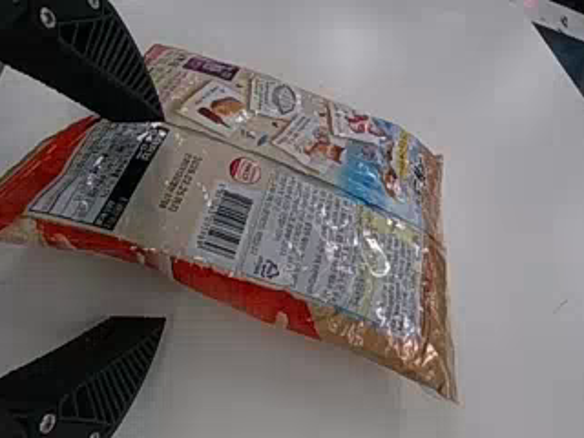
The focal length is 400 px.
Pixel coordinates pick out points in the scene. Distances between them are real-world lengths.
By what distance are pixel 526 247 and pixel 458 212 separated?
0.062m

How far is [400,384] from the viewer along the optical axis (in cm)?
21.2

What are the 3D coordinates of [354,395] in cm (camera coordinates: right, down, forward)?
(3.2, 9.0, 20.1)

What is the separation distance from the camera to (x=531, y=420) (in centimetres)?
22.5

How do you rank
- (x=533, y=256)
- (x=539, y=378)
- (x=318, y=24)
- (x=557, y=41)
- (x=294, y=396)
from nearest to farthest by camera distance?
1. (x=294, y=396)
2. (x=539, y=378)
3. (x=533, y=256)
4. (x=318, y=24)
5. (x=557, y=41)

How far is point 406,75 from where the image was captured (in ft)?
1.272

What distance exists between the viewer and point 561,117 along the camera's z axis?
1.476 feet

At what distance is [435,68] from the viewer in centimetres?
41.7

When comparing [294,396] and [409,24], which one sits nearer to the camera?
[294,396]

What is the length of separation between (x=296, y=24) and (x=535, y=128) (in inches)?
10.83

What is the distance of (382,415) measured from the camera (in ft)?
0.658

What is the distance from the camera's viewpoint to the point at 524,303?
0.273m

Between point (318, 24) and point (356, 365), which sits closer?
point (356, 365)

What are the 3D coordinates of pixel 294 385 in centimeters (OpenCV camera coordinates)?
(0.1, 8.2, 19.4)

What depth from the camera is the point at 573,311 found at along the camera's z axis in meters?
0.284

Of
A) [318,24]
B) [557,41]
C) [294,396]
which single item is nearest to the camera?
[294,396]

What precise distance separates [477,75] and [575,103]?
6.08 inches

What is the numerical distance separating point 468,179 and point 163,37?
0.271 meters

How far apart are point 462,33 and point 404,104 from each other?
0.214m

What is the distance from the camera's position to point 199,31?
32.5 centimetres

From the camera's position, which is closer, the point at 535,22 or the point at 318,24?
the point at 318,24

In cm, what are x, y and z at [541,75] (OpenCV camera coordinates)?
(32.1, -18.5, 49.7)

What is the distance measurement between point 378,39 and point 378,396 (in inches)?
13.85
